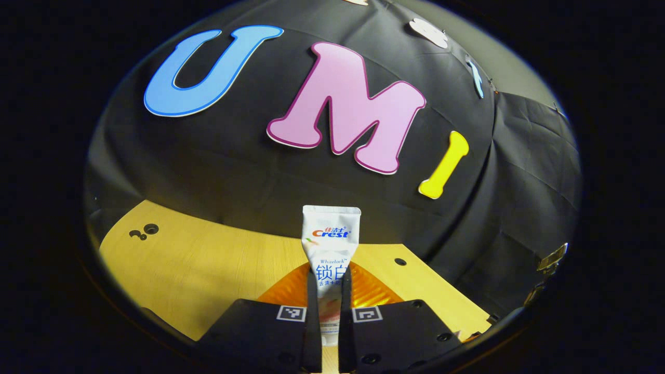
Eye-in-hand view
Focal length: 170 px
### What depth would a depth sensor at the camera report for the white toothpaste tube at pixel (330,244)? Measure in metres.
0.123

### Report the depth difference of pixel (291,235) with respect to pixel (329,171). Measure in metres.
0.099

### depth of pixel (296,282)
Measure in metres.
0.099

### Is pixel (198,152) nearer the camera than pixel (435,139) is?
Yes

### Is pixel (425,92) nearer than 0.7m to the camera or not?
Yes

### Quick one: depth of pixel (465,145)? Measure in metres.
0.464

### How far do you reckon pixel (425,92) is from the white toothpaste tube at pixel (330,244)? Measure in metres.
0.503

